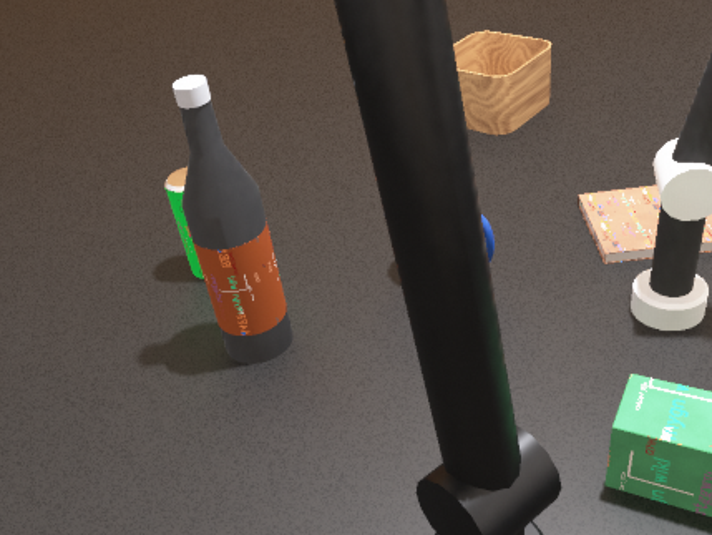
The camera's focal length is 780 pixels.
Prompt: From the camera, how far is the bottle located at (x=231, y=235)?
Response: That's 737 mm.

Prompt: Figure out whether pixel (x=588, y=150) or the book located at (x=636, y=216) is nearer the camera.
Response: The book located at (x=636, y=216), by the look of it.

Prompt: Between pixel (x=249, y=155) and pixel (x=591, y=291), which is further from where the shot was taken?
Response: Pixel (x=249, y=155), by depth.

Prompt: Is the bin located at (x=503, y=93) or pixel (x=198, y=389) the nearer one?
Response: Pixel (x=198, y=389).

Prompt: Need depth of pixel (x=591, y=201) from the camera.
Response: Depth: 972 mm.

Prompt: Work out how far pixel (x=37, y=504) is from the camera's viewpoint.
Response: Depth: 712 mm.

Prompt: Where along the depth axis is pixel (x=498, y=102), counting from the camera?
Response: I'd say 1138 mm.

